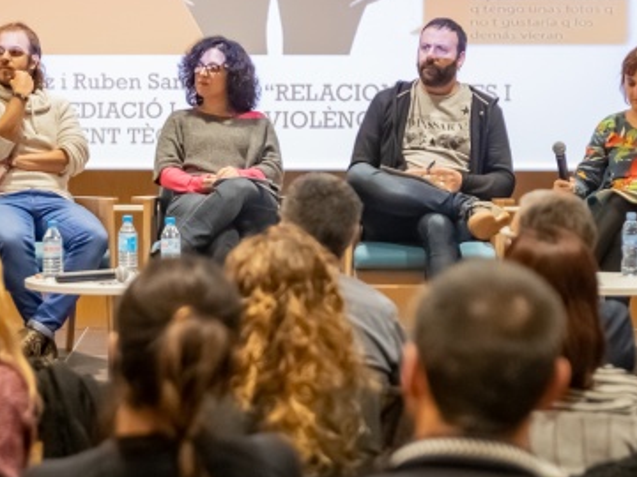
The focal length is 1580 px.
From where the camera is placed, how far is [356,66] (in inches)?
251

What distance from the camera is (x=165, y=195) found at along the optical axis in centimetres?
577

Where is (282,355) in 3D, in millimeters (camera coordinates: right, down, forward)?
(-60, 194, 2626)

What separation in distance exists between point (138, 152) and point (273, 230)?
139 inches

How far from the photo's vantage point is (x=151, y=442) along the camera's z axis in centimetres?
191

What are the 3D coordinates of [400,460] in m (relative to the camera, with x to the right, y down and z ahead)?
(0.08, 0.21, 1.54)

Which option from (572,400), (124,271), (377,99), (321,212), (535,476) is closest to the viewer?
(535,476)

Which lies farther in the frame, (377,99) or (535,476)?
(377,99)

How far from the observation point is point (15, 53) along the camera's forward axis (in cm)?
561

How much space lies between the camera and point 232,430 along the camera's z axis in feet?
6.95

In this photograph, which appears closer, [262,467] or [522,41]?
[262,467]

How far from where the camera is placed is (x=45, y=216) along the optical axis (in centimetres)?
547

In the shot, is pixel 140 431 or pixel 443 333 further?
pixel 140 431

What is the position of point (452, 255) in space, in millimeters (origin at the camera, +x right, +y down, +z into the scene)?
(466, 58, 5528)

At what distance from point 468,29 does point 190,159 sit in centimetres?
134

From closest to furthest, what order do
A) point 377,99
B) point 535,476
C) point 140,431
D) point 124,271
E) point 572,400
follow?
1. point 535,476
2. point 140,431
3. point 572,400
4. point 124,271
5. point 377,99

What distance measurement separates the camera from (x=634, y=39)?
633 centimetres

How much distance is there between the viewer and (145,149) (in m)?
6.37

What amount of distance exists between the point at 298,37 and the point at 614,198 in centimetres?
150

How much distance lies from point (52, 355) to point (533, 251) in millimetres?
2766

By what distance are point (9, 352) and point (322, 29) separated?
13.2ft

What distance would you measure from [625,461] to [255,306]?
669 millimetres

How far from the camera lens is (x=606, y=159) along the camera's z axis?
5819 millimetres
